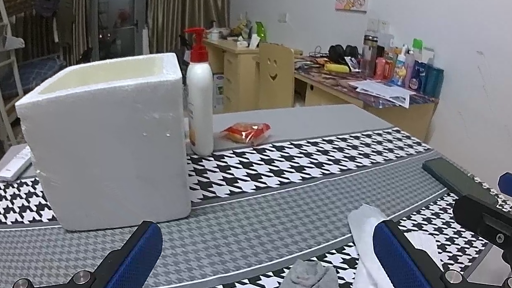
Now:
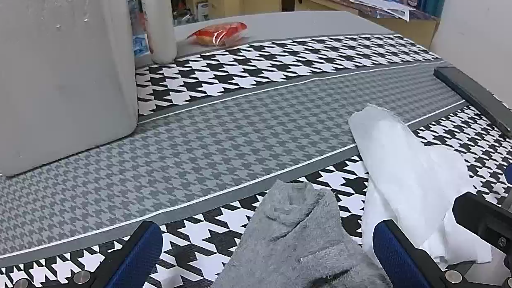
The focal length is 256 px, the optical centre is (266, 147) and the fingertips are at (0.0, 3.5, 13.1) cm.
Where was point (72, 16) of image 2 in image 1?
[156, 128]
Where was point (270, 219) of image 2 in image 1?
[295, 283]
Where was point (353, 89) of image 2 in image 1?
[353, 188]
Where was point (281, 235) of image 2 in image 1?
out of view
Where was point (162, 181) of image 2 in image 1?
[217, 255]
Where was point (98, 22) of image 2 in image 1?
[176, 137]
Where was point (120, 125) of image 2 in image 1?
[179, 210]
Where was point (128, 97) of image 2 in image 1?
[189, 191]
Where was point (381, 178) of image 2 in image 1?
[368, 258]
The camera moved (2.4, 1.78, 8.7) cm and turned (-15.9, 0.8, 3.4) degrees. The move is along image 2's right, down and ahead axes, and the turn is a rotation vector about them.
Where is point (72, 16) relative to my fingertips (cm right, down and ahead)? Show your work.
In image 1: (156, 128)
Lens distortion: too large to triangulate
Depth ≈ 11.5 cm
Right of the camera ≈ -12.8 cm
Down from the camera ≈ -8.7 cm
Offset = (right, down, depth) - fingertips = (-12.8, -8.7, 11.5) - (0.0, 3.5, 13.1) = (-12.8, -12.2, -1.6) cm
Would closing now pinch that exact spot? no
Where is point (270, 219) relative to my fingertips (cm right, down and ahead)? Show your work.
In image 1: (295, 283)
Lens distortion: too large to triangulate
Depth ≈ 13.4 cm
Right of the camera = (x - centre x) * depth / focal length = (270 - 266) * 13.4 / 256 = 0.2 cm
Down from the camera = (y - centre y) * depth / focal length = (219 - 147) * 13.4 / 256 = 3.8 cm
Offset = (right, down, depth) - fingertips = (0.2, 3.8, 13.4) - (0.0, 3.5, 13.1) = (0.2, 0.3, 0.3) cm
Would closing now pinch that exact spot? yes
